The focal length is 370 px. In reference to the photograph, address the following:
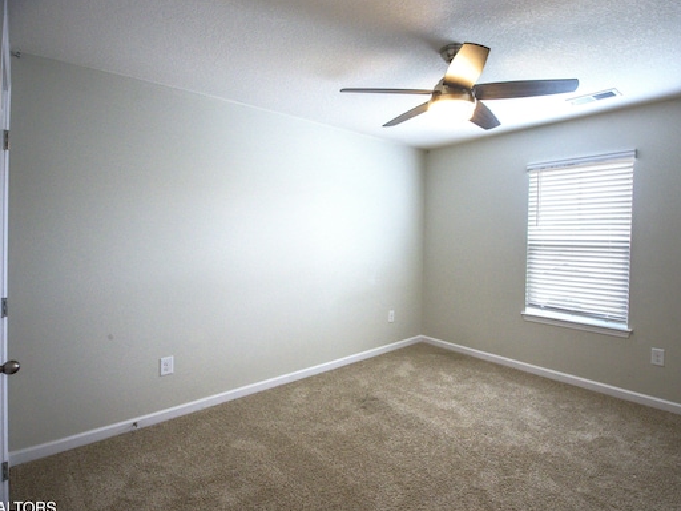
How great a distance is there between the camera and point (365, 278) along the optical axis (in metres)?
4.04

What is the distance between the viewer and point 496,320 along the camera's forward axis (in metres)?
3.83

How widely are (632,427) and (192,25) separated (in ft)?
12.3

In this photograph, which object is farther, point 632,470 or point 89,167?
point 89,167

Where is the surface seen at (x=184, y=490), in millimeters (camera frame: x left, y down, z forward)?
(815, 1235, 2007)

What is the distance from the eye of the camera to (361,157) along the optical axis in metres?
3.92

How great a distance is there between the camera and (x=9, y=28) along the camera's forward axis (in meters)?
2.00

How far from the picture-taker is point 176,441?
2.50m

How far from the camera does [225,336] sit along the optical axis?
3.07 metres

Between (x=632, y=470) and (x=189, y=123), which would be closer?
(x=632, y=470)

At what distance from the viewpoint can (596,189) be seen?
309 centimetres

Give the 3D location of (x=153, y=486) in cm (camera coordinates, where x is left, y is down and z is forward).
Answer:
(99, 123, 205)

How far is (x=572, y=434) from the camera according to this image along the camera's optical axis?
244cm

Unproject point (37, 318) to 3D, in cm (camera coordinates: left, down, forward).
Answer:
(180, 38, 233)

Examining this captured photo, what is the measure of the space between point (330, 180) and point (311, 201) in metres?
0.32

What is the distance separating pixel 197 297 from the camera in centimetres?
292

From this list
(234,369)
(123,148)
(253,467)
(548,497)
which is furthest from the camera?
(234,369)

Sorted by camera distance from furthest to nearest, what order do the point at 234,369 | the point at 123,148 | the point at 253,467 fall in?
the point at 234,369 → the point at 123,148 → the point at 253,467

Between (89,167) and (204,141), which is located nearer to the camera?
(89,167)

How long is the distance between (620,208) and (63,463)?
4343mm

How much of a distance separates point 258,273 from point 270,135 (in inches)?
47.5

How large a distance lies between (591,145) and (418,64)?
192 centimetres

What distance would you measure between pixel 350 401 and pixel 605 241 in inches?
101
